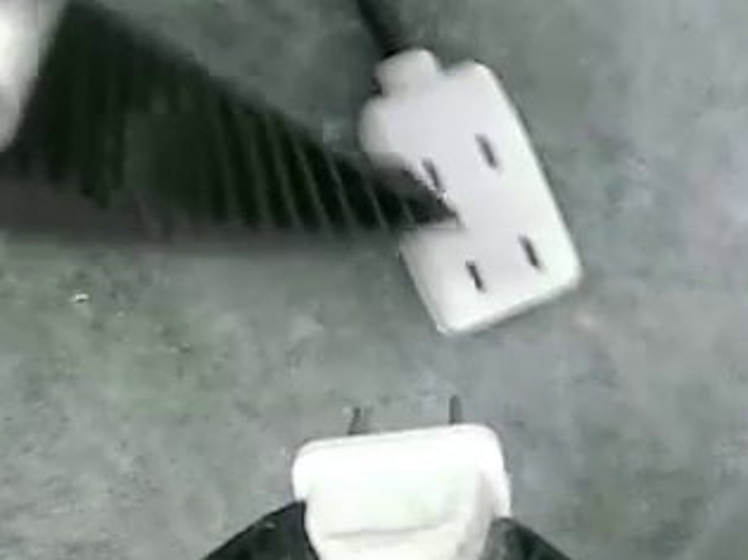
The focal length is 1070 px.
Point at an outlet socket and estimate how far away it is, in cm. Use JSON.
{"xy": [466, 221], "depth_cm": 21.7}
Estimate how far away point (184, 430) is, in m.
0.233
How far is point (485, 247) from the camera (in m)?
0.218
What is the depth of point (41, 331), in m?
0.224
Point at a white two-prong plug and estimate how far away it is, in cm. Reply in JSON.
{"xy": [397, 487], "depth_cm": 13.1}
